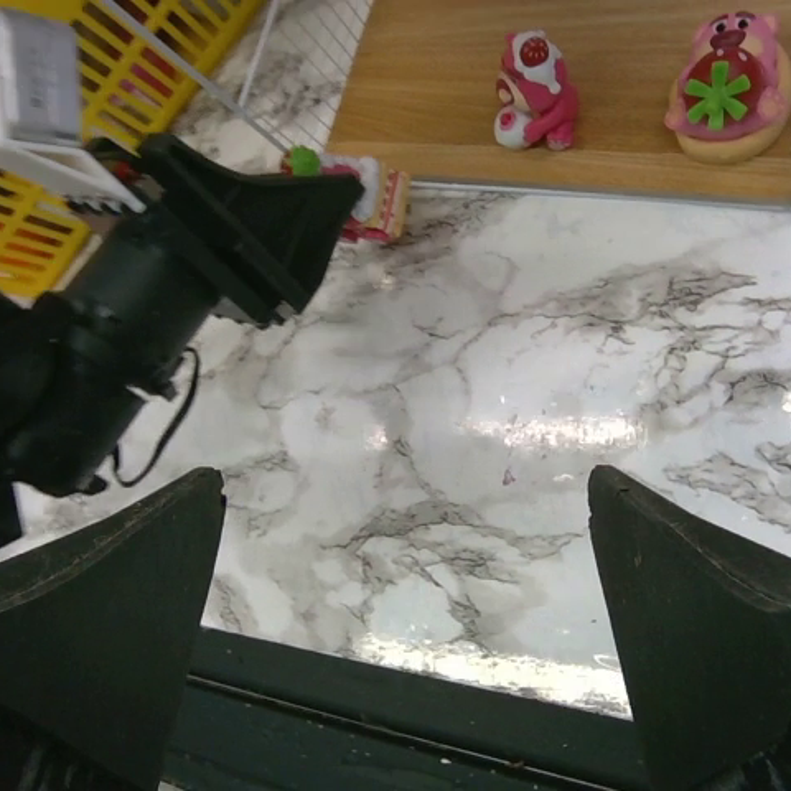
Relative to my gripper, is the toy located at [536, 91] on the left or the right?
Hmm, right.
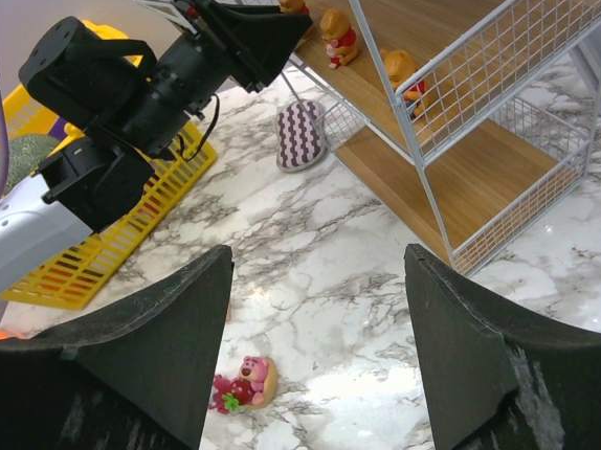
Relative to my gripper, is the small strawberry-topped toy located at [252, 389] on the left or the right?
Hmm, left.
